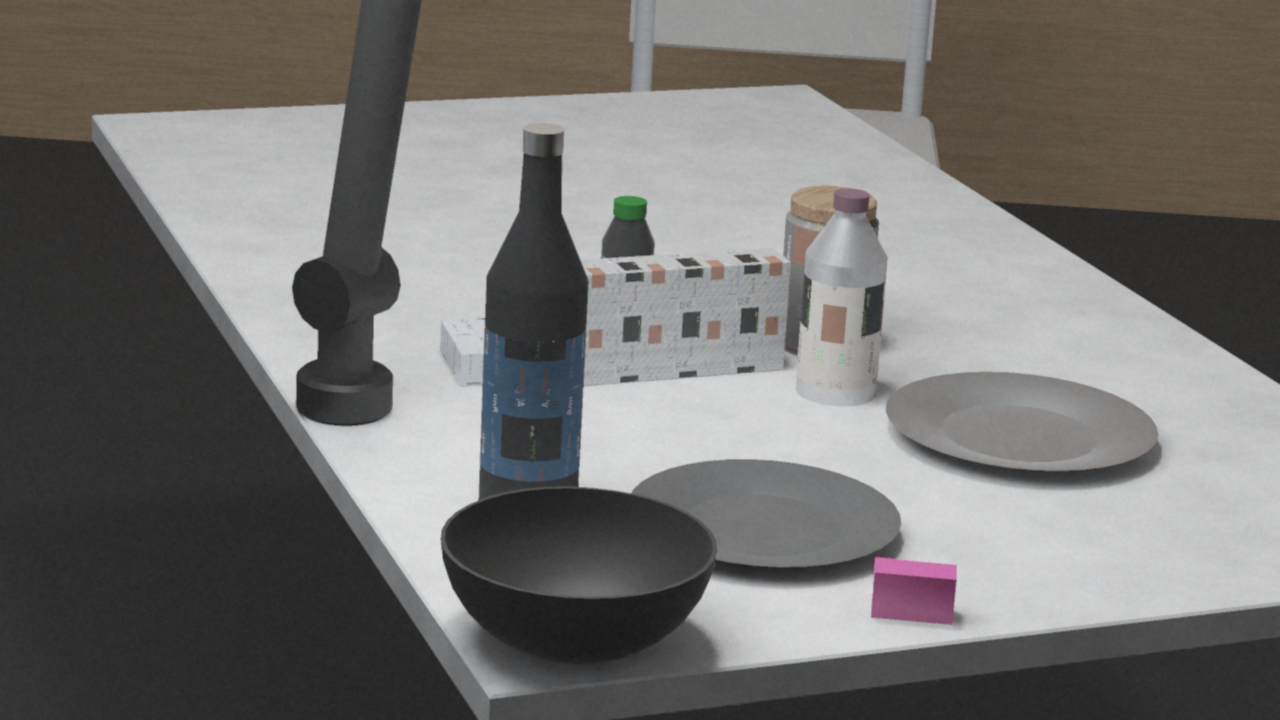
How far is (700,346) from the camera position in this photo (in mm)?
2456

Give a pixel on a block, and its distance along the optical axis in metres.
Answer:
[914, 591], 2.011 metres

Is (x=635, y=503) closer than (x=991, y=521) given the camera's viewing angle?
Yes

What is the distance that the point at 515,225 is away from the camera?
82.02 inches

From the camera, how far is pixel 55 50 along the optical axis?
17.210 ft

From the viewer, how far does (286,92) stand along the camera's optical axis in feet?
17.219

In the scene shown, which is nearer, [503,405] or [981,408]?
[503,405]

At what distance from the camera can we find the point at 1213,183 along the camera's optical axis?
521.0cm

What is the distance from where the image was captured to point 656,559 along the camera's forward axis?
2.008 metres

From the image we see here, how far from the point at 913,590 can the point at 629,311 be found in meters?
0.500

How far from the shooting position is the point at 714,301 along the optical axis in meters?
2.445

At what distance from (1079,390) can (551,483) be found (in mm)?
549

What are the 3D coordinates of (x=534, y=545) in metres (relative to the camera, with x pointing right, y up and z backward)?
(-0.075, -0.131, -2.021)

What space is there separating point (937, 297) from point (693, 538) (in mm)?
784

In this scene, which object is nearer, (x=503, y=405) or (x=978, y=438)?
(x=503, y=405)

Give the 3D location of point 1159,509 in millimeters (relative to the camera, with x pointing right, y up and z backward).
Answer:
(408, -117, -2239)

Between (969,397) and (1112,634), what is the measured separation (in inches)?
16.90

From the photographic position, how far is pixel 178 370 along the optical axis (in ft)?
13.753
